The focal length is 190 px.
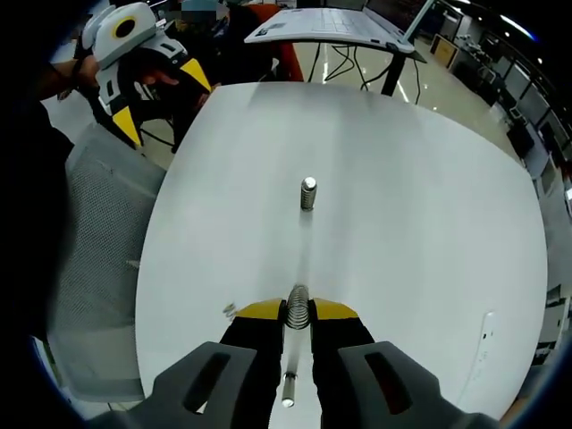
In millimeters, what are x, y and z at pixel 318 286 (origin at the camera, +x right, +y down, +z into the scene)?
(28, 75, 198)

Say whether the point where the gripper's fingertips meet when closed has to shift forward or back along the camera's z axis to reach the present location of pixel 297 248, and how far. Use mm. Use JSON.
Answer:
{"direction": "forward", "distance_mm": 88}

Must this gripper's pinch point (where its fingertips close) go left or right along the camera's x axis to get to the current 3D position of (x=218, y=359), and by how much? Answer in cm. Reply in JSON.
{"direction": "left", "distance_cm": 2.9}

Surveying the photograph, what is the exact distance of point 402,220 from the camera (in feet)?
0.72

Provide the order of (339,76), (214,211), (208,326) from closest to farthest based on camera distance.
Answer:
(208,326) < (214,211) < (339,76)

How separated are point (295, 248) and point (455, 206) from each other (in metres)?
0.27

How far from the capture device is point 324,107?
293mm

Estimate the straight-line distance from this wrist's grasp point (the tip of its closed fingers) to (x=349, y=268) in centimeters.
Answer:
9.9

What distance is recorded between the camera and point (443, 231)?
0.699ft

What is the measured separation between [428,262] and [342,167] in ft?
0.58

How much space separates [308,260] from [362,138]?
0.21m

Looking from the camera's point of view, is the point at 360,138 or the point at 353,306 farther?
the point at 360,138

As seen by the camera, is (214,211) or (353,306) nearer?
(353,306)

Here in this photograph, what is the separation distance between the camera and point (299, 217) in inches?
8.87

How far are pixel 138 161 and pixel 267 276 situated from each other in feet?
0.87

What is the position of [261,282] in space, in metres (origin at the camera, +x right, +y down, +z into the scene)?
(-0.036, 0.072, 0.200)

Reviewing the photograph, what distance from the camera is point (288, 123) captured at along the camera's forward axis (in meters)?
0.28

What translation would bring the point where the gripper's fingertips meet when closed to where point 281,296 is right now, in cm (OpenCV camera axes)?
(-1.7, 2.4, 7.0)

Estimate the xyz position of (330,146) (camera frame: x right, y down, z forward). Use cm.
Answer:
(5.4, -10.6, 26.1)

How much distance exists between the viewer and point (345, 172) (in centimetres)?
24.5

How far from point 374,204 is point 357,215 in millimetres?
30

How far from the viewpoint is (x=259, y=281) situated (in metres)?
0.20

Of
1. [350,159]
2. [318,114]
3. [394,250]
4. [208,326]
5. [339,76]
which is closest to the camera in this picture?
[208,326]

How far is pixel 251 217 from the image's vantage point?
0.744 feet

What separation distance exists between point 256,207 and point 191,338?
19.0cm

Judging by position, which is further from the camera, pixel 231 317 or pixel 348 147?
pixel 348 147

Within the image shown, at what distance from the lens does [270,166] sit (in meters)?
0.25
